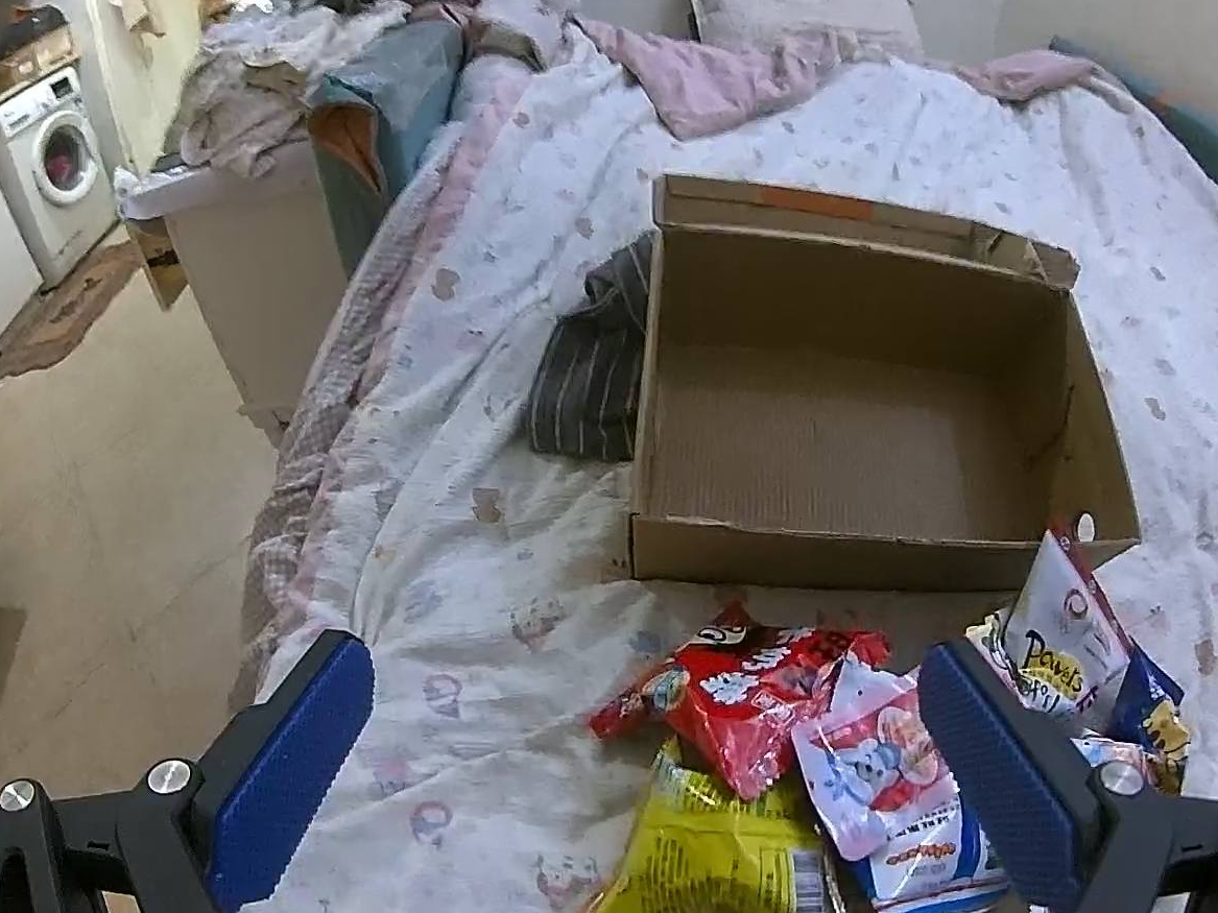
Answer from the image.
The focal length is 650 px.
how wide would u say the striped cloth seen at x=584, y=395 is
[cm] 6.4 cm
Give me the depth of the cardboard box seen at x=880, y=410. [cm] 42.3 cm
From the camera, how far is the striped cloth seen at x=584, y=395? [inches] 16.2 in
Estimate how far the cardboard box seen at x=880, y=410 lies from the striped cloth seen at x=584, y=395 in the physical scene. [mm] 201 mm
